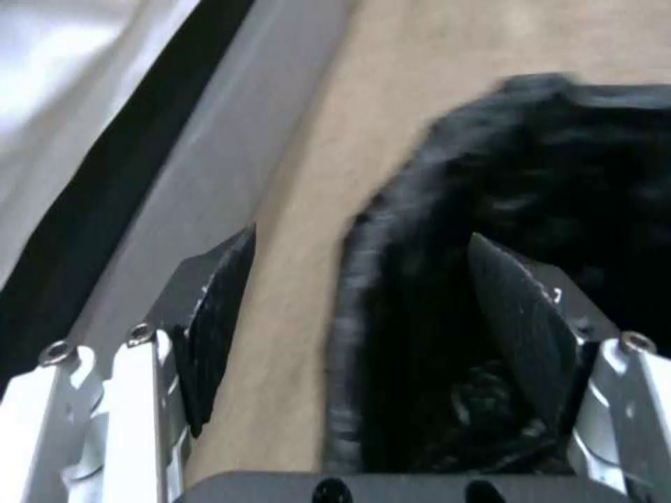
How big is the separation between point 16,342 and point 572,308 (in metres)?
0.323

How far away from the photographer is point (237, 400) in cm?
45.0

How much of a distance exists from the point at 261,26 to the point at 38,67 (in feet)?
1.043

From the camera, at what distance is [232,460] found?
419 millimetres

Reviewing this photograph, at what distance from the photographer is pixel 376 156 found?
1.903 ft

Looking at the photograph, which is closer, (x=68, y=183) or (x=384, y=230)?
(x=384, y=230)

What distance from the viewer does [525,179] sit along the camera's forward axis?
0.202m

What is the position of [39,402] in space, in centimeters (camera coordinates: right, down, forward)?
(-5.4, 2.1, 6.2)

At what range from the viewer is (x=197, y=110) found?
0.381m

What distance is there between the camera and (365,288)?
17.2 cm

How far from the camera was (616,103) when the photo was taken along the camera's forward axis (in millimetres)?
173

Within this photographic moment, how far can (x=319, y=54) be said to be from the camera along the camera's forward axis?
65.5cm

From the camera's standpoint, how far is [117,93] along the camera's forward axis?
250 mm

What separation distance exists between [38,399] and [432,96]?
0.644m

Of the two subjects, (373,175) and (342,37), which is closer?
(373,175)

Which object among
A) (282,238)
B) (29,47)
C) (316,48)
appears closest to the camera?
(29,47)

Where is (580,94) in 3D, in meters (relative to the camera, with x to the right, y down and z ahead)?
(0.133, -0.063, 0.180)

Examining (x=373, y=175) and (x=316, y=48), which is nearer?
(x=373, y=175)

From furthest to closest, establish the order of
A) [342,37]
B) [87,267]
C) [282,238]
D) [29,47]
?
[342,37], [282,238], [87,267], [29,47]

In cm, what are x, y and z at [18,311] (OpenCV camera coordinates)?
(-21.3, 3.1, 22.8)

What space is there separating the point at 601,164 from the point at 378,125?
17.56 inches

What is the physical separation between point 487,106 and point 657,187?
9.6cm

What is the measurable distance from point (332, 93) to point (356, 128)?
0.308 ft
